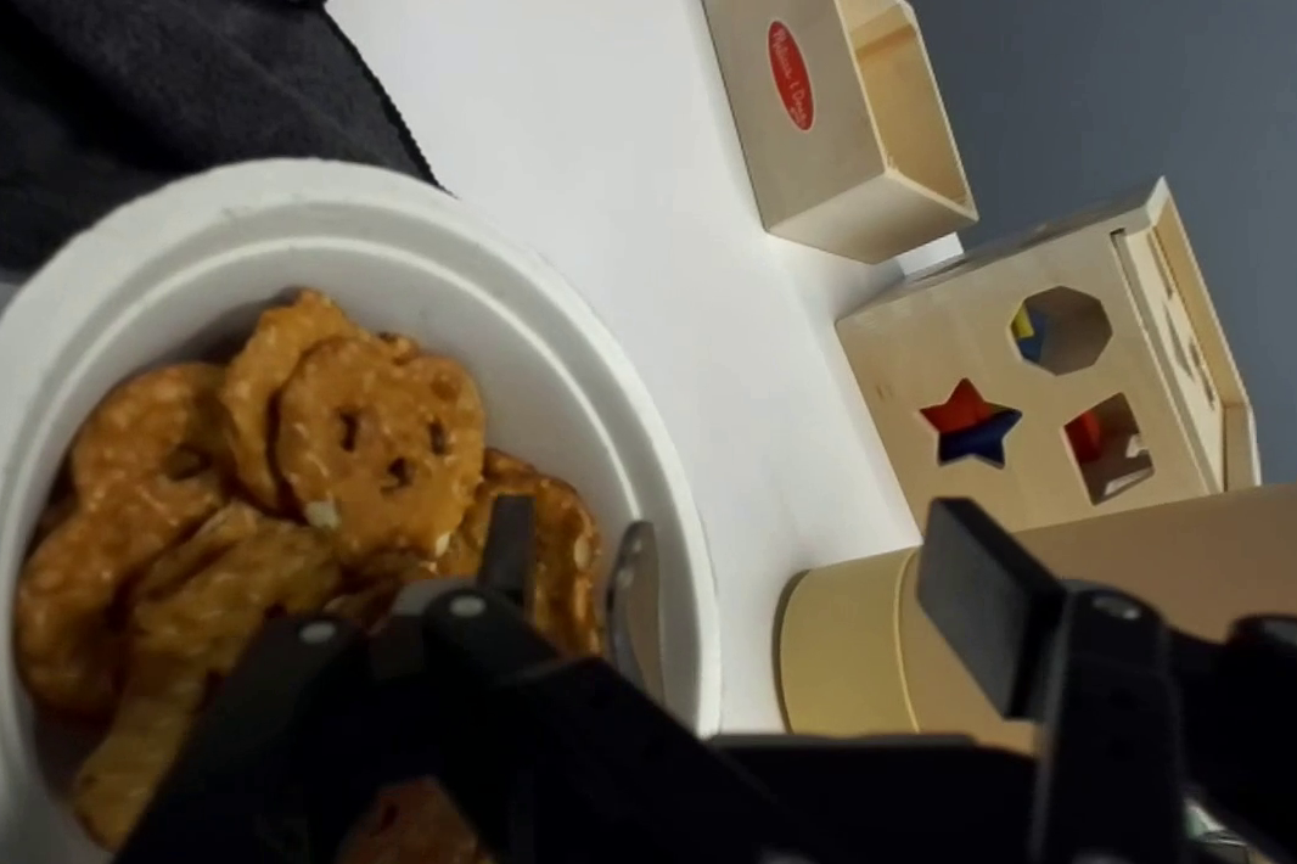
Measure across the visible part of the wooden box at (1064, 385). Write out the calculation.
True size: about 19.4 cm
Edge pixels: (887, 452), (1219, 328)
Apparent size = sqrt((1219 - 887)^2 + (452 - 328)^2) = 354 px
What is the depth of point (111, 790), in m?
0.13
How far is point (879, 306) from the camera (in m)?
0.44
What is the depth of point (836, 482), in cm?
40.7
